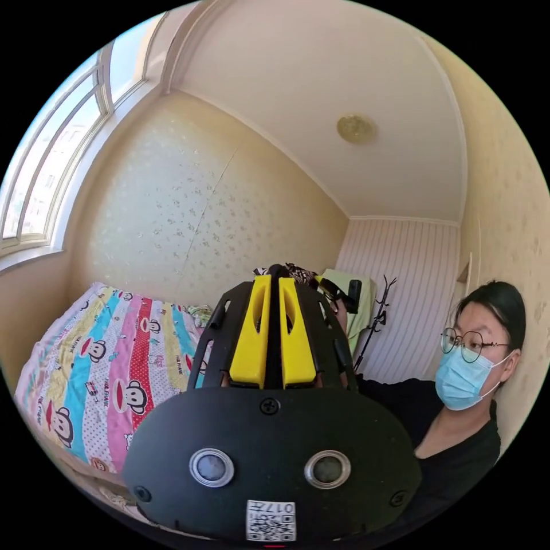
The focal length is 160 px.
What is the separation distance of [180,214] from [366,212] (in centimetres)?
290.5

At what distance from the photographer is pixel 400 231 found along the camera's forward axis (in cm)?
217.8

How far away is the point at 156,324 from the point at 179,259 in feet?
2.40

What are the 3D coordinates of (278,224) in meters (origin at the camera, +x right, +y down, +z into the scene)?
(0.015, -0.769, 2.063)

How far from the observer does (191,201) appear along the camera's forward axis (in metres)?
1.40

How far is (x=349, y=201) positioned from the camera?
241.5 cm

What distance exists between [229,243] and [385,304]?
2.35 metres

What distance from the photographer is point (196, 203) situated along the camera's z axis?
4.702 ft

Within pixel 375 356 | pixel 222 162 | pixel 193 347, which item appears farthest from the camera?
pixel 375 356

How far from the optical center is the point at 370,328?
2.06m

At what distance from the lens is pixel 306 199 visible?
2.21 metres

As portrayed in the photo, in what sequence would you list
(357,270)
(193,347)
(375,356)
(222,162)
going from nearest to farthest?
(193,347)
(222,162)
(375,356)
(357,270)

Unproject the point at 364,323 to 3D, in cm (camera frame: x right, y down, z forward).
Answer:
(125.7, 59.3, 209.1)

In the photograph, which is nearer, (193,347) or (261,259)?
(193,347)

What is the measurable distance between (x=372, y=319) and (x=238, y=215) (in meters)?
2.35

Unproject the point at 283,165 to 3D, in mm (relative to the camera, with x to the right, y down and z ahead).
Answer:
(85, -1581, 1860)

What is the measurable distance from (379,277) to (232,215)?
235.6 centimetres

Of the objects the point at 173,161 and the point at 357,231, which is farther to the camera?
the point at 357,231

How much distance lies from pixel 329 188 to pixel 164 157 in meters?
2.33

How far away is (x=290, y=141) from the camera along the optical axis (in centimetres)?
156.7

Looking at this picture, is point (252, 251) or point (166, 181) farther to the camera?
point (252, 251)

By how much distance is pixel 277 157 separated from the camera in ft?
5.82

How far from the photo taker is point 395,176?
57.44 inches
